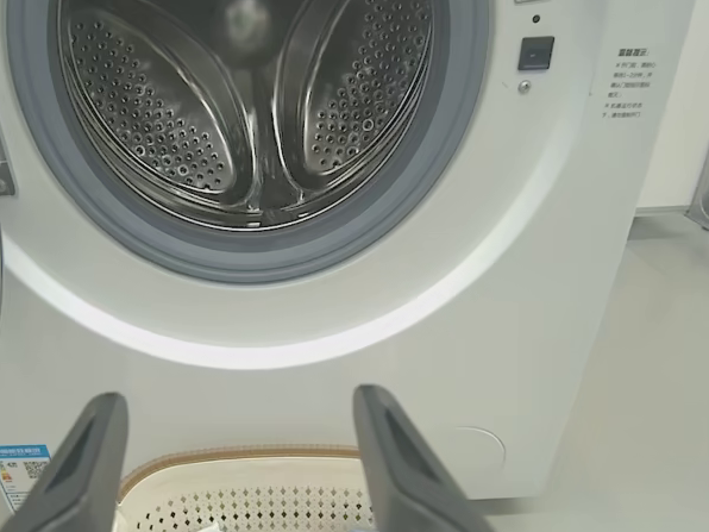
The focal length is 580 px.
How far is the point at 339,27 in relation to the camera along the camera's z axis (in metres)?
0.74

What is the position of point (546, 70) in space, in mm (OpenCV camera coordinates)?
(133, -137, 472)

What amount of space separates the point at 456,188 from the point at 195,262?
0.722 feet

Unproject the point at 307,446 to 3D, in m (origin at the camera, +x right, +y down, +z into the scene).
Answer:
(-0.044, 0.177, 0.563)

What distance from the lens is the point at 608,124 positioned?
481mm

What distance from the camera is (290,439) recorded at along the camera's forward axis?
1.862 feet

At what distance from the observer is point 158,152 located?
26.68 inches

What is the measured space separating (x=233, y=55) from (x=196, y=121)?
8.9 centimetres

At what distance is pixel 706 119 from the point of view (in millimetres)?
1237

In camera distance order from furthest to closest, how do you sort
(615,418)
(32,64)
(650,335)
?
1. (650,335)
2. (615,418)
3. (32,64)

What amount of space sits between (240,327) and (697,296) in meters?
0.92

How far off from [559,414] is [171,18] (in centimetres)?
60.3

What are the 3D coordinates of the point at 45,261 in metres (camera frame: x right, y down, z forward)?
(-0.263, -0.007, 0.469)

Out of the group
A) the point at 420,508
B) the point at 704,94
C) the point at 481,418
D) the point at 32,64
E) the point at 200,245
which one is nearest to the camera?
the point at 420,508

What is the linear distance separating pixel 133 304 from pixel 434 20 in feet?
1.06

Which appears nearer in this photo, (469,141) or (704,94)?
(469,141)

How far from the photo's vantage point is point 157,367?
0.51m

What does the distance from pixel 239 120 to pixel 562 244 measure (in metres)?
0.42

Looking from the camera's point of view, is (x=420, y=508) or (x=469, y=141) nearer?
(x=420, y=508)

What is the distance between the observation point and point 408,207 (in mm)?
506

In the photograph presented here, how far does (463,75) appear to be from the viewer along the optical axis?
46.6cm

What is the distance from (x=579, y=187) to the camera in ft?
1.63

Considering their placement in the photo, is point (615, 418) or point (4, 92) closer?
point (4, 92)
